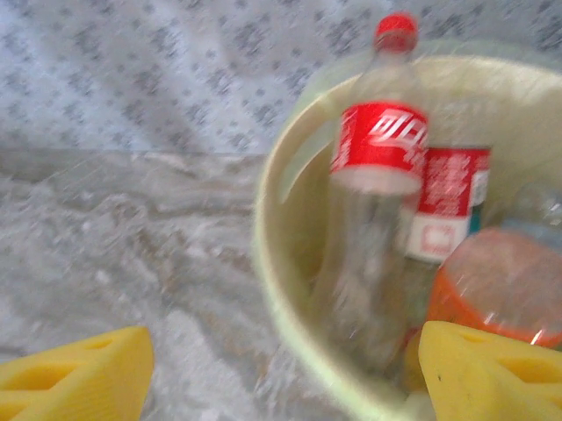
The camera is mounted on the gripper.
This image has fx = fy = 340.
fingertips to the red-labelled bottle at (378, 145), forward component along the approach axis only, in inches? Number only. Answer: 5.6
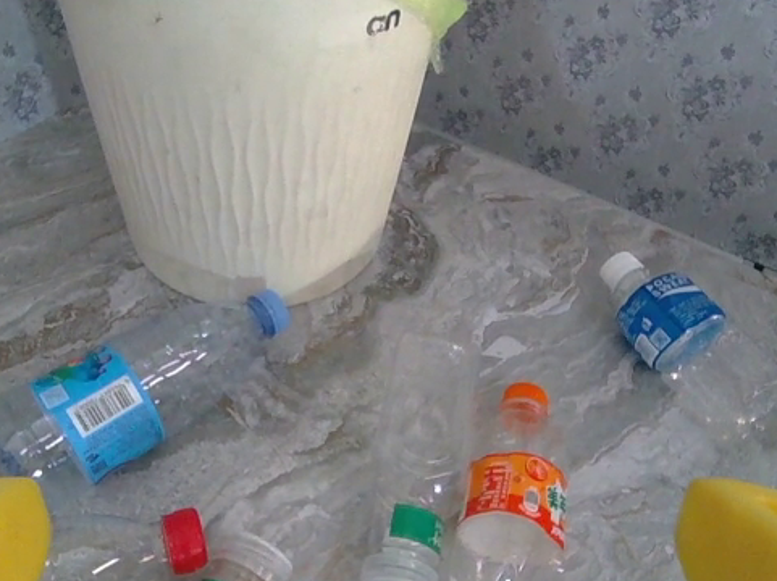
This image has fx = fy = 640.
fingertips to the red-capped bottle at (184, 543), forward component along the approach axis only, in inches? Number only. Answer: 6.4
